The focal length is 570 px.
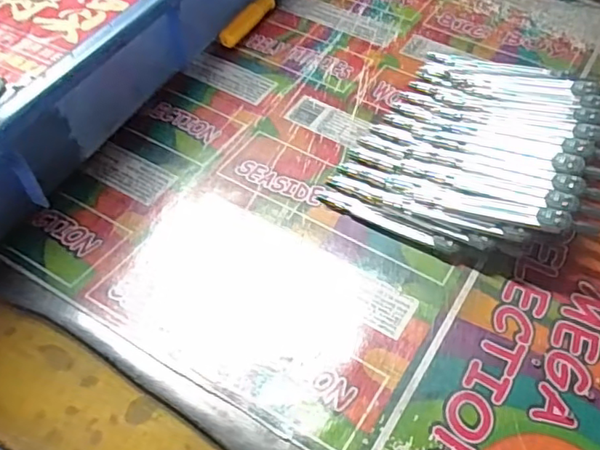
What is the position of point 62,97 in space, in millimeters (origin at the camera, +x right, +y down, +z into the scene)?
(-133, -72, 338)

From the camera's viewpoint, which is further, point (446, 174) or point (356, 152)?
point (356, 152)

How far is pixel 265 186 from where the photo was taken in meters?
0.379

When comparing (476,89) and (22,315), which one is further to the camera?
(476,89)

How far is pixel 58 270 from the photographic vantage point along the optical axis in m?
0.339

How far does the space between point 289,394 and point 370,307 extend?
6.7 centimetres

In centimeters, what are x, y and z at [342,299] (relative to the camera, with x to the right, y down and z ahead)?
(2.5, 4.2, 32.3)

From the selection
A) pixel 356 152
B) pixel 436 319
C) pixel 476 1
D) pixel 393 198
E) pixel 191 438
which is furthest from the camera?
pixel 476 1

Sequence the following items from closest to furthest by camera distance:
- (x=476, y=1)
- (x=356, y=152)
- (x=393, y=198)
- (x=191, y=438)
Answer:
(x=191, y=438) < (x=393, y=198) < (x=356, y=152) < (x=476, y=1)

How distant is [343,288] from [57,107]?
19.3cm

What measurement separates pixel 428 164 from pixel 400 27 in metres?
0.180

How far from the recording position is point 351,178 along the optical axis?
0.372 metres

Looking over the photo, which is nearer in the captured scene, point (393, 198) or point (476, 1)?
point (393, 198)

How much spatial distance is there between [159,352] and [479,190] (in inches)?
7.96

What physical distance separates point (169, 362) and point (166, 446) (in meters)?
0.042

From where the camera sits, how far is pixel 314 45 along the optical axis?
47.0 cm

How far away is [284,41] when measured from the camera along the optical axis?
0.473 meters

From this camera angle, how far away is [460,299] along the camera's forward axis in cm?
31.8

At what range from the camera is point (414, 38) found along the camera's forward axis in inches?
18.50

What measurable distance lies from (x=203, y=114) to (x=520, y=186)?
22.8 centimetres

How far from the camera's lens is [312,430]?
0.274 m

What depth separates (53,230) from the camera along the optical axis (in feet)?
1.179

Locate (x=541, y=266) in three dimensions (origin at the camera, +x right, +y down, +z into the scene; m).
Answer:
(0.144, 0.025, 0.327)
